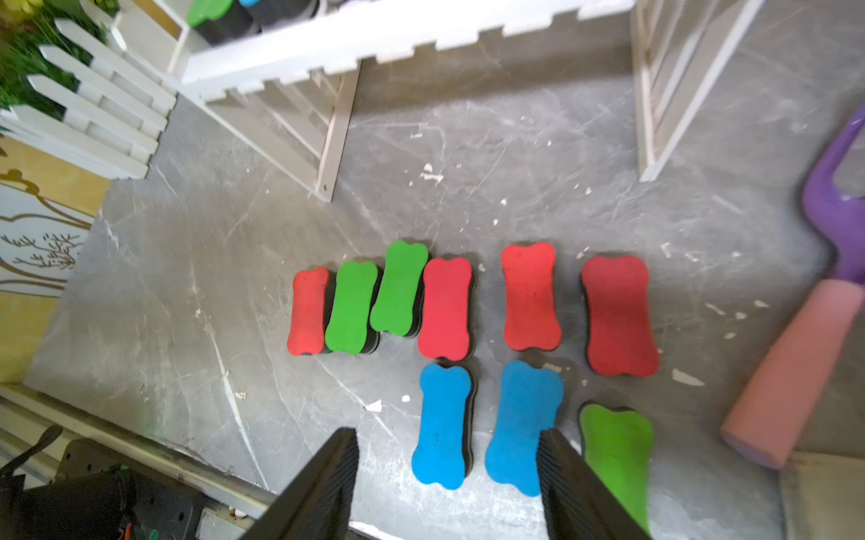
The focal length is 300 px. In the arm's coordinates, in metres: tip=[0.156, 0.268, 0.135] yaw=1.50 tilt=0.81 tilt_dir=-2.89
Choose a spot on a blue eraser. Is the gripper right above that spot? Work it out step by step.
Blue eraser: pixel (533, 389)
Where the gripper would land: (497, 406)
Error right in the picture: about 0.023 m
Error up in the picture: about 0.011 m
Picture right, in the arm's axes = (cos(yaw), sin(yaw)) = (cos(1.50), sin(1.50)) = (0.071, 0.997)
Picture up, in the arm's axes = (-sin(yaw), cos(yaw)) = (-0.997, 0.071)
Move = error right * picture right + error up * picture up = 0.023 * (0.071, 0.997) + 0.011 * (-0.997, 0.071) = (-0.009, 0.024) m
New position = tip + move = (0.156, 0.268) + (-0.009, 0.024) = (0.147, 0.292) m
Length of the move = sqrt((-0.009)^2 + 0.024^2) = 0.026 m
Lined up (within 0.02 m)? 0.026 >= 0.02, so no
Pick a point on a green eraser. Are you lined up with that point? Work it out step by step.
Green eraser: pixel (394, 317)
Where the gripper would land: (497, 406)
Error right in the picture: about -0.076 m
Error up in the picture: about 0.057 m
Picture right, in the arm's axes = (cos(yaw), sin(yaw)) = (cos(1.50), sin(1.50)) = (0.071, 0.997)
Picture up, in the arm's axes = (-sin(yaw), cos(yaw)) = (-0.997, 0.071)
Move = error right * picture right + error up * picture up = -0.076 * (0.071, 0.997) + 0.057 * (-0.997, 0.071) = (-0.062, -0.072) m
New position = tip + move = (0.156, 0.268) + (-0.062, -0.072) = (0.094, 0.196) m
Length of the move = sqrt((-0.062)^2 + (-0.072)^2) = 0.095 m
Lined up (within 0.02 m)? 0.095 >= 0.02, so no
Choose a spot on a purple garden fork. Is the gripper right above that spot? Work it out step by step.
Purple garden fork: pixel (764, 422)
Where the gripper would land: (497, 406)
Error right in the picture: about 0.139 m
Error up in the picture: about -0.002 m
Picture right, in the arm's axes = (cos(yaw), sin(yaw)) = (cos(1.50), sin(1.50)) = (0.071, 0.997)
Picture up, in the arm's axes = (-sin(yaw), cos(yaw)) = (-0.997, 0.071)
Move = error right * picture right + error up * picture up = 0.139 * (0.071, 0.997) + (-0.002) * (-0.997, 0.071) = (0.012, 0.138) m
New position = tip + move = (0.156, 0.268) + (0.012, 0.138) = (0.168, 0.406) m
Length of the move = sqrt(0.012^2 + 0.138^2) = 0.139 m
Lined up (within 0.02 m)? 0.139 >= 0.02, so no
